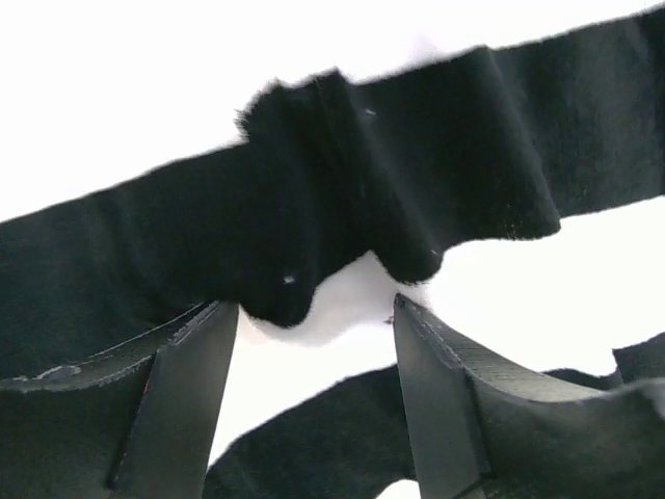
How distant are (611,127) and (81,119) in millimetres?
183

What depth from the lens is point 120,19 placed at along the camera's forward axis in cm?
12.4

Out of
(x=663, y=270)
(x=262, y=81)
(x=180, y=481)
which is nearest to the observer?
(x=180, y=481)

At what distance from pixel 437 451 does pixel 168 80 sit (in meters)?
0.130

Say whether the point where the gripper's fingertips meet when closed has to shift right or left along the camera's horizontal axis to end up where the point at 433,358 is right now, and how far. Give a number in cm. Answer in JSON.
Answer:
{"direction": "right", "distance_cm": 2.9}

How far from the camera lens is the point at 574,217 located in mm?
151

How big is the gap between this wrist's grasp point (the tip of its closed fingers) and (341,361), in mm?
27

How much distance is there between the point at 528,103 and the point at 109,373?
0.495ft

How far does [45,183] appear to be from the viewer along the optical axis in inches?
5.06

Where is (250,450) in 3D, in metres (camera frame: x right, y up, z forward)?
(-0.031, -0.077, 0.158)

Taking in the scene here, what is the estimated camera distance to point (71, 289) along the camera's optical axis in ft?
0.442

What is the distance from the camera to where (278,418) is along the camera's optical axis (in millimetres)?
157

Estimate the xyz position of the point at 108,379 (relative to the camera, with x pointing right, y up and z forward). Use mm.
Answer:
(-38, -22, 68)

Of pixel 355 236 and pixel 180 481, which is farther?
pixel 355 236

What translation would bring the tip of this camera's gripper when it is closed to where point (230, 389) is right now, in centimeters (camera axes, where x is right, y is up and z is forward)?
(-3.2, -3.4, 0.2)

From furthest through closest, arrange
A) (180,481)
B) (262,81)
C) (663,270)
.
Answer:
1. (663,270)
2. (262,81)
3. (180,481)

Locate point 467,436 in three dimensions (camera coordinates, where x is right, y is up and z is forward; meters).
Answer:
(0.024, -0.032, 0.070)

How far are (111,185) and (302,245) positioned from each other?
0.065m

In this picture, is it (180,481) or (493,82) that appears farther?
(493,82)

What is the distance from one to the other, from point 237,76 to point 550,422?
12.6 centimetres

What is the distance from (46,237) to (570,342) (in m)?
0.194

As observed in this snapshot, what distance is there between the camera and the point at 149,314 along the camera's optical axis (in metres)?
0.139

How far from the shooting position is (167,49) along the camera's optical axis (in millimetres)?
127

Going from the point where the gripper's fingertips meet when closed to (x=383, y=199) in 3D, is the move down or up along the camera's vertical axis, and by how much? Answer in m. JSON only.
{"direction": "up", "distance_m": 0.036}

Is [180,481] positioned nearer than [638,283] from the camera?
Yes

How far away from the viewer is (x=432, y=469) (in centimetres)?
9.3

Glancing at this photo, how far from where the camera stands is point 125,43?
0.125 m
